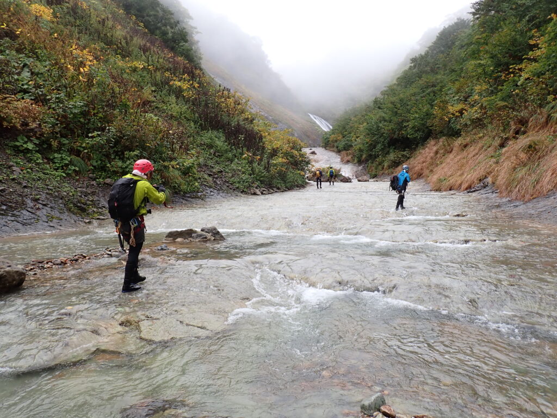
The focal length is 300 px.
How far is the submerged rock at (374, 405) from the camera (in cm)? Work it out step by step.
Edge pixels: (360, 411), (384, 397)
Physical span ≈ 19.3 cm
Span in the image = √((384 - 360)² + (411 - 397)²) = 28 px
Distance = focal length · physical span / span in the image = 300 · 19.3 / 28 = 206.8 cm
